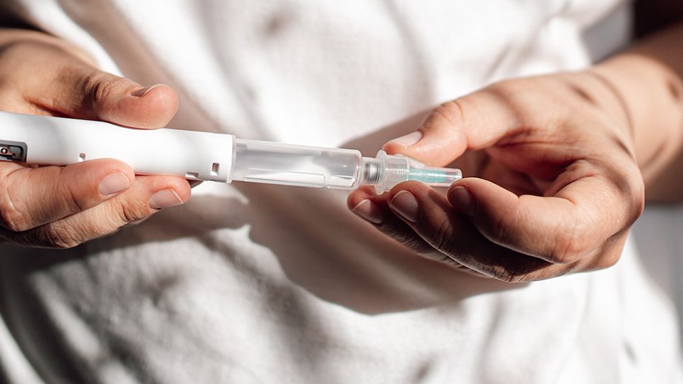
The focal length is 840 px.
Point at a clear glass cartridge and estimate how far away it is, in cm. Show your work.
Pixel: (329, 166)
Edges: (235, 161), (460, 176)
Size in pixels = √((460 - 235)² + (176 - 161)²) = 225 px
True size ≈ 7.2 cm
Distance = focal length × true size / size in pixels = 840 × 7.2 / 225 = 26.9 cm
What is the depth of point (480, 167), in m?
0.318
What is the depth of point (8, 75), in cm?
27.0
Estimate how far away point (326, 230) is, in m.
0.291
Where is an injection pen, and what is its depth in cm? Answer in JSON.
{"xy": [171, 150], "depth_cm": 25.2}
